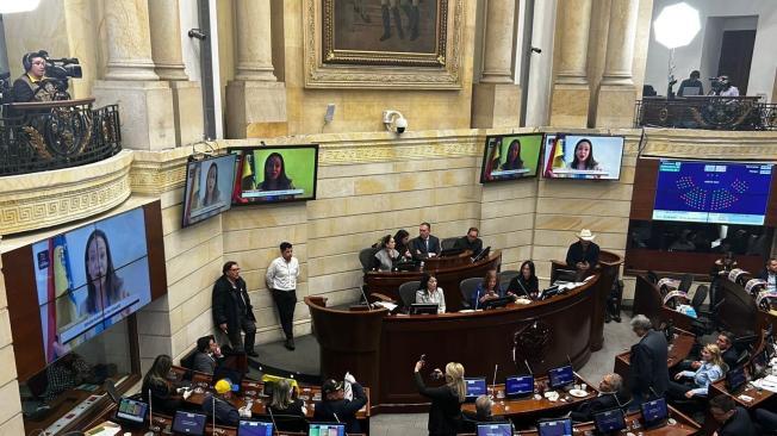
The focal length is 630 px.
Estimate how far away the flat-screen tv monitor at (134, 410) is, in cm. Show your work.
Edge pixels: (116, 409), (147, 415)
True size ≈ 30.5 cm
Size in the image = sqrt((147 - 116)^2 + (415 - 409)^2) = 32 px
Distance = focal length * true size / size in the image = 630 * 30.5 / 32 = 600.5 cm
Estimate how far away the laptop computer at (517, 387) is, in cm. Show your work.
Edge pixels: (504, 386), (534, 386)
True size ≈ 32.6 cm
Size in the image = 534 - 504 = 30 px
Distance = focal length * true size / size in the image = 630 * 32.6 / 30 = 684.6 cm
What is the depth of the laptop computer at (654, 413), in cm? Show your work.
Edge pixels: (655, 399), (655, 427)
True size ≈ 28.4 cm
Size in the image = 427 - 399 = 28 px
Distance = focal length * true size / size in the image = 630 * 28.4 / 28 = 639.0 cm
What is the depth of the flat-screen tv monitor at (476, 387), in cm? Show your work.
Edge pixels: (472, 377), (472, 400)
True size ≈ 24.8 cm
Size in the image = 400 - 377 = 23 px
Distance = focal length * true size / size in the image = 630 * 24.8 / 23 = 679.3 cm
